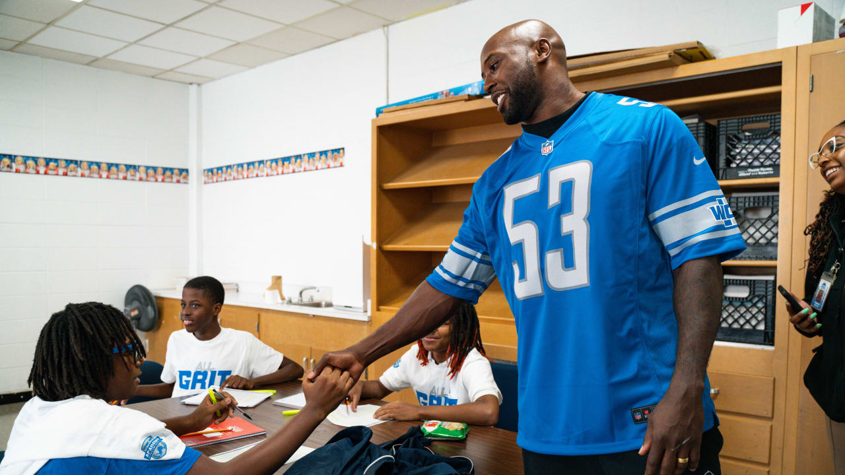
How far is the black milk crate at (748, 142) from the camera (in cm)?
252.0
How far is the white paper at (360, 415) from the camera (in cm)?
190.8
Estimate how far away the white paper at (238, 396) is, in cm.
219.1
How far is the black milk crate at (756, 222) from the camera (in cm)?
252.7
